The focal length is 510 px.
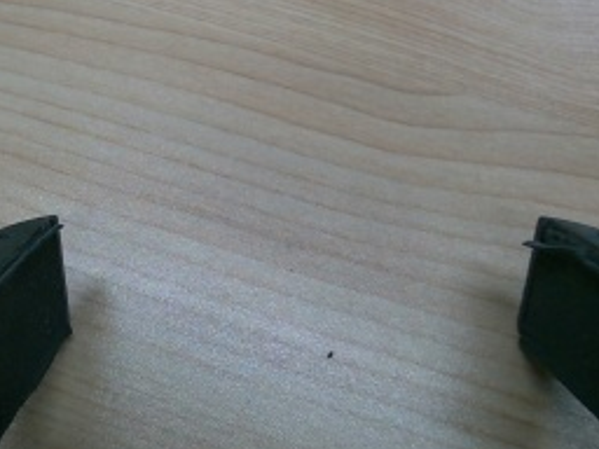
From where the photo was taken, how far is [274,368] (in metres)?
0.10

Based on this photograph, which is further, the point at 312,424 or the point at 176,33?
the point at 176,33

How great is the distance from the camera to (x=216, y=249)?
0.11 meters

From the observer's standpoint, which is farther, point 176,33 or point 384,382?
point 176,33

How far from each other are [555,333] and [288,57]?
0.09 metres

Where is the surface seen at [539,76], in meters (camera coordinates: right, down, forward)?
(0.060, -0.038, 0.133)

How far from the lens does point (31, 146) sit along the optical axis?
0.11 metres

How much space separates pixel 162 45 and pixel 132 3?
19 millimetres

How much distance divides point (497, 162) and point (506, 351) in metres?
0.04

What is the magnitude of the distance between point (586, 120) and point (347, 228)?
6.6 centimetres

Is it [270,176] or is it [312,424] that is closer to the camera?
[312,424]

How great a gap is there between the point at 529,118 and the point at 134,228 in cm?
9.6

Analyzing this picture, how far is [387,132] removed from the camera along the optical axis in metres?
0.12

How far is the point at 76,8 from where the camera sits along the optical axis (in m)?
0.13

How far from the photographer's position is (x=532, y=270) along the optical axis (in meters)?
0.09

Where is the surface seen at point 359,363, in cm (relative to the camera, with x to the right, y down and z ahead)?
(1.1, 2.6, 9.9)

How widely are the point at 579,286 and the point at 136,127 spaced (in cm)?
9.3

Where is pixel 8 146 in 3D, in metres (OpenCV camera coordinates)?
(-0.068, -0.018, 0.112)

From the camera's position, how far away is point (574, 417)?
99 mm

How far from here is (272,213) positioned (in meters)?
0.11

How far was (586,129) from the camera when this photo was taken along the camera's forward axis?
0.13 meters
